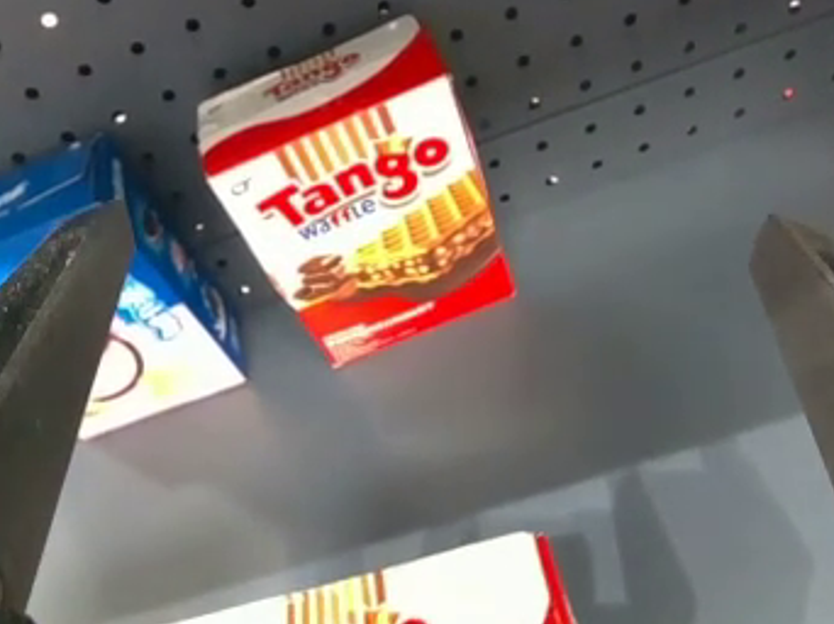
the red-and-white wafer box at (337, 149) measured width: 4.1 inches
